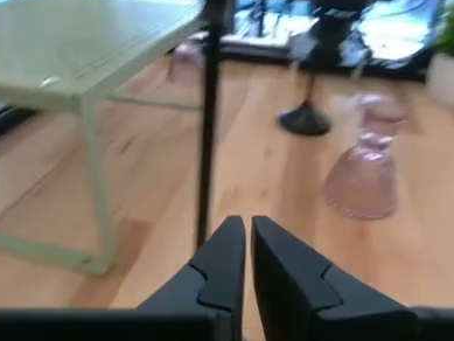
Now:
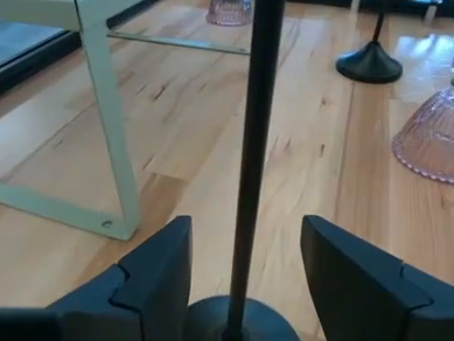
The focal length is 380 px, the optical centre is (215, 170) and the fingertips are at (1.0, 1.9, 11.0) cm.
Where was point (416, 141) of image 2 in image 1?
[337, 186]
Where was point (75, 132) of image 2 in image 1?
[52, 183]
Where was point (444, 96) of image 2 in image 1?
[357, 149]
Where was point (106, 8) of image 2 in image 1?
[96, 96]
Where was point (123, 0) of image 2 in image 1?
[107, 85]
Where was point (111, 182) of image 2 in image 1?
[88, 226]
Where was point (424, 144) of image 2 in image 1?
[343, 188]
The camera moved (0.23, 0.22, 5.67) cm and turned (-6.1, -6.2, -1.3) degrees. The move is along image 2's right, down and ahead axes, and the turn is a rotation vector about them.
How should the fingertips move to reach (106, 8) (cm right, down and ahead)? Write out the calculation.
Same point in image 1: (96, 96)
Lens distortion: small
Without the rotation = (96, 96) rotated by (6.1, 6.2, 1.3) degrees = (139, 53)
Shift in y = 53 - 8 = 45 px
Pixels from centre = 53 - 170 = -117 px
Depth = (focal length * move down - pixels from centre * move ahead) / shift = (380 * 0.22 - (-117) * 5.67) / 45 = (83.6 - (-663.39)) / 45 = 746.99 / 45 = 16.6 cm
Right of the camera = (x - centre x) * depth / focal length = (106 - 215) * 16.6 / 380 = -4.8 cm
Down from the camera = (y - centre y) * depth / focal length = (8 - 170) * 16.6 / 380 = -7.1 cm
From the fingertips = (right, down, depth) - fingertips = (-4.8, -7.1, 16.6) - (1.0, 1.9, 11.0) = (-5.8, -9.0, 5.6) cm
Would closing now pinch that exact spot? no
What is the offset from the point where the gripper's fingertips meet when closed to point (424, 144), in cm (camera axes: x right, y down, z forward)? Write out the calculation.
Same point in image 1: (343, 188)
Lens distortion: small
Without the rotation = (343, 188) rotated by (6.1, 6.2, 1.3) degrees = (391, 151)
Shift in x = 391 - 424 = -33 px
Pixels from centre = 391 - 215 = 176 px
Depth = (focal length * move right - pixels from centre * move ahead) / shift = (380 * 0.23 - 176 * 5.67) / (-33) = (87.4 - 997.92) / (-33) = -910.52 / (-33) = 27.6 cm
Right of the camera ≈ 15.4 cm
Down from the camera ≈ -1.9 cm
From the fingertips = (right, down, depth) - fingertips = (15.4, -1.9, 27.6) - (1.0, 1.9, 11.0) = (14.4, -3.8, 16.6) cm
Would closing now pinch that exact spot? no
